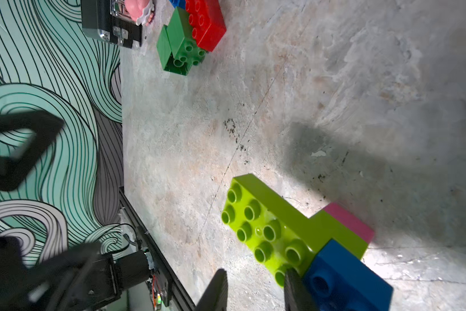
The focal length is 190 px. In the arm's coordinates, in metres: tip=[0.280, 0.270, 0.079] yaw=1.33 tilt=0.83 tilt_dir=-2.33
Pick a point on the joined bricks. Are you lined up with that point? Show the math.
Joined bricks: pixel (277, 225)
Where the gripper would land if lowered straight down: (267, 270)
Gap right in the picture ≈ 0.007 m
Gap up in the picture ≈ 0.024 m
Picture right, in the arm's axes = (cos(yaw), sin(yaw)) = (cos(1.33), sin(1.33)) = (0.238, 0.971)
Picture up, in the arm's axes = (-sin(yaw), cos(yaw)) = (-0.971, 0.238)
Move = gap right · picture right + gap up · picture up = 0.007 · (0.238, 0.971) + 0.024 · (-0.971, 0.238) = (-0.022, 0.013) m
New position = tip + move = (0.280, 0.270) + (-0.022, 0.013) = (0.258, 0.283) m
Distance to move = √((-0.022)² + 0.013²) = 0.026 m
Lined up (within 0.02 m)? 0.026 ≥ 0.02, so no
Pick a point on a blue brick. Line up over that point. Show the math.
Blue brick: pixel (349, 285)
Where the gripper would land if lowered straight down: (267, 270)
Gap right in the picture ≈ 0.041 m
Gap up in the picture ≈ 0.011 m (as if seen from straight overhead; perspective puts the point's pixel below the landing spot)
Picture right, in the arm's axes = (cos(yaw), sin(yaw)) = (cos(1.33), sin(1.33)) = (0.238, 0.971)
Picture up, in the arm's axes = (-sin(yaw), cos(yaw)) = (-0.971, 0.238)
Move = gap right · picture right + gap up · picture up = 0.041 · (0.238, 0.971) + 0.011 · (-0.971, 0.238) = (-0.001, 0.042) m
New position = tip + move = (0.280, 0.270) + (-0.001, 0.042) = (0.279, 0.312) m
Distance to move = √((-0.001)² + 0.042²) = 0.042 m
Lined up already (within 0.02 m)? 0.042 ≥ 0.02, so no
